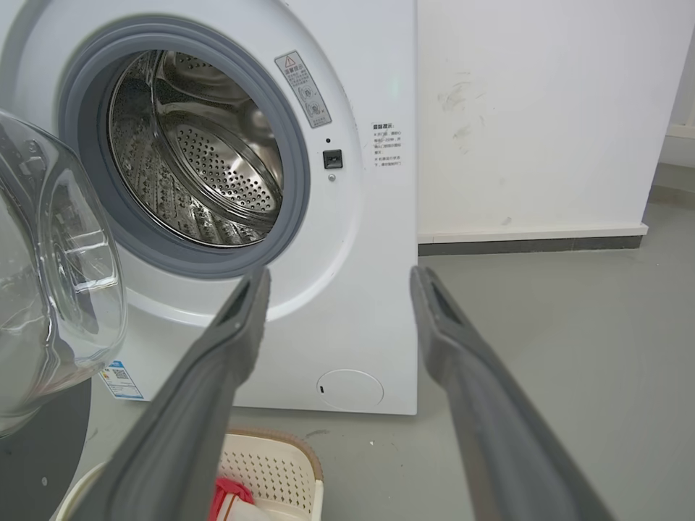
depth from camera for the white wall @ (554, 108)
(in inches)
35.2 inches.
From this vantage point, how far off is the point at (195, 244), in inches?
23.4 inches.
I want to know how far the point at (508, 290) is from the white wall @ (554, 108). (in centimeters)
47.0 centimeters.
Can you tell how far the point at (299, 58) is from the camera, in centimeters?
37.3 centimeters.
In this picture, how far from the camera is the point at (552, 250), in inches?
42.9 inches.
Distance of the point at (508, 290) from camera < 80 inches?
Yes.
